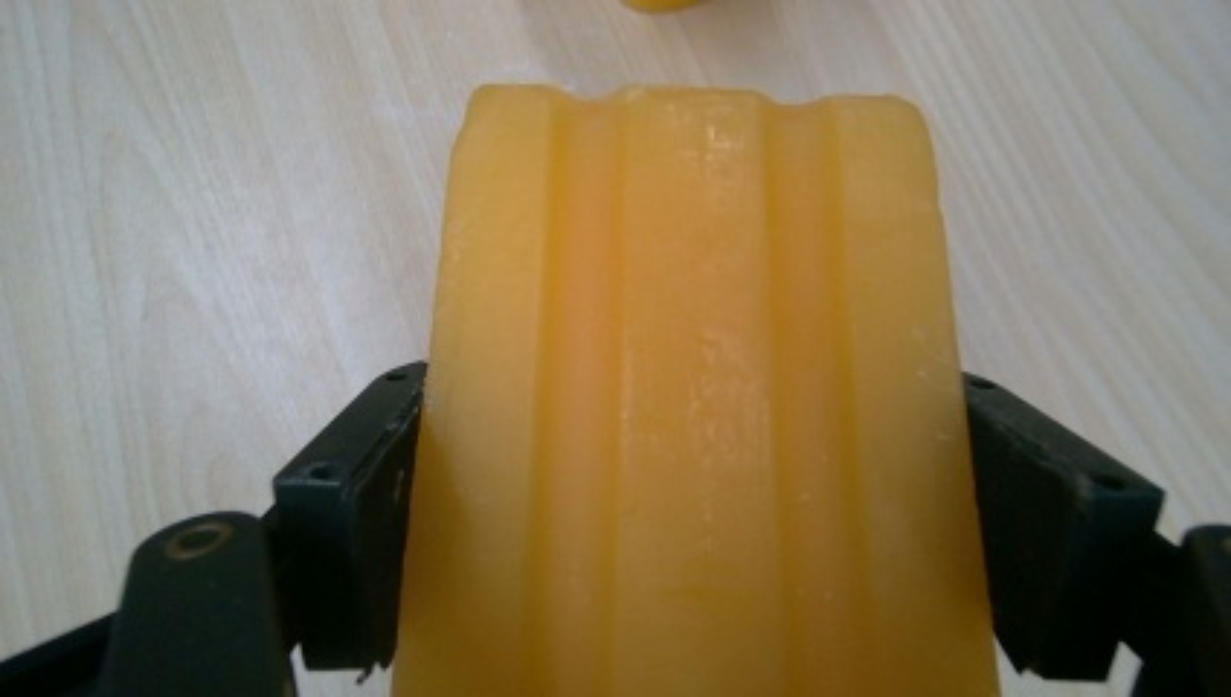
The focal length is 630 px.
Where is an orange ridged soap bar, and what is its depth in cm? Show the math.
Location: (695, 524)
Edges: (428, 392), (959, 392)
Size in pixels = 959 - 428 = 531 px
Real size ≈ 6.7 cm
Depth = focal length * real size / size in pixels = 630 * 6.7 / 531 = 7.9 cm
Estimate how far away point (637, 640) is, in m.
0.071
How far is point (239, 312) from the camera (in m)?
0.164
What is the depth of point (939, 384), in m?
0.079
